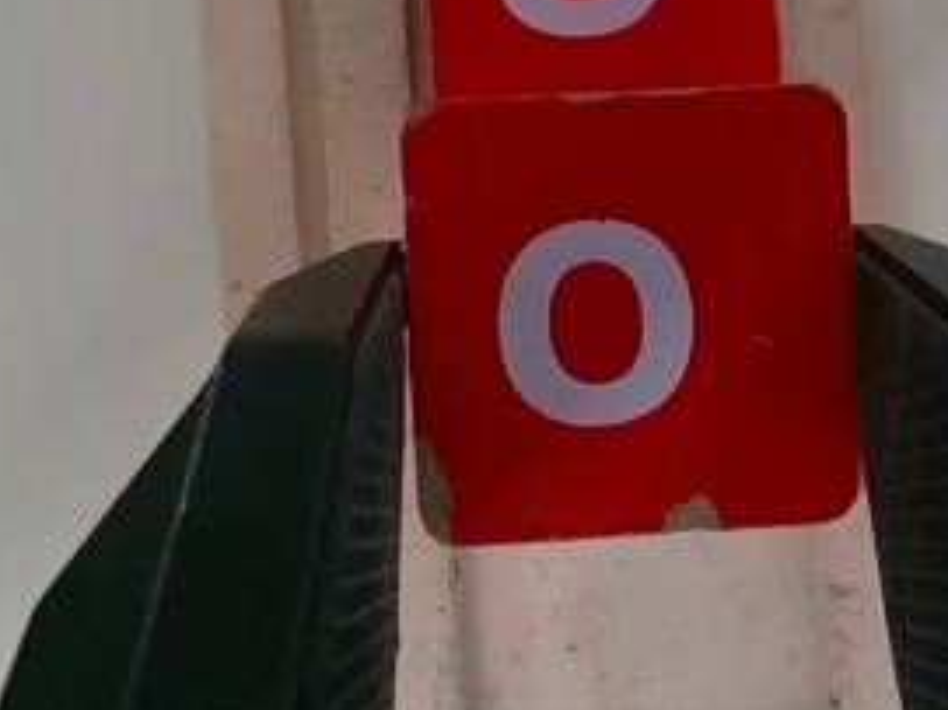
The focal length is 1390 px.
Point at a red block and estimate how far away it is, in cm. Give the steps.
Pixel: (627, 264)
Edges: (621, 97), (641, 531)
Apparent span = sqrt((641 - 621)^2 + (531 - 97)^2) = 434 px
Physical span: about 3.0 cm
Depth = focal length * physical span / apparent span = 1390 * 3.0 / 434 = 9.6 cm
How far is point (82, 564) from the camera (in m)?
0.07
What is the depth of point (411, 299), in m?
0.10
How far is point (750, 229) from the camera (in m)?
0.10
